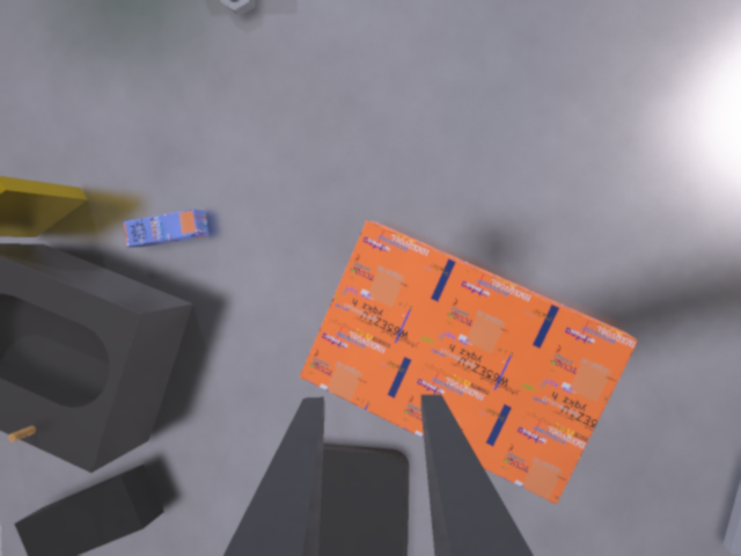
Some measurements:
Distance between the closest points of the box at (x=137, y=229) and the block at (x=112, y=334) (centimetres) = 2.3
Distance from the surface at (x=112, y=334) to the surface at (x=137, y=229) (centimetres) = 7.8
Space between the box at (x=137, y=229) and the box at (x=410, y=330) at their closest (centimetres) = 10.0
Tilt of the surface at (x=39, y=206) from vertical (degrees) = 0
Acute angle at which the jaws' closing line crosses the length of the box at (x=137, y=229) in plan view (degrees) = 7
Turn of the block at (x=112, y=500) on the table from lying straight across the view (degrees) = 25
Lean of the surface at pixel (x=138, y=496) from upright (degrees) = 0
